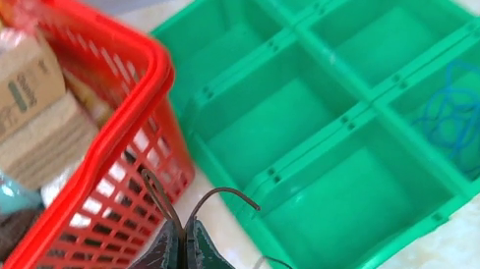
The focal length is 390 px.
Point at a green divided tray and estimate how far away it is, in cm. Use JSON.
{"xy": [335, 80], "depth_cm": 39.9}
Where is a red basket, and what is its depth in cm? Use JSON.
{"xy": [62, 261], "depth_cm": 30.7}
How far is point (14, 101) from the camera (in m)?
0.39
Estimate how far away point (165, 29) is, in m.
0.47
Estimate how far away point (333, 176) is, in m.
0.44
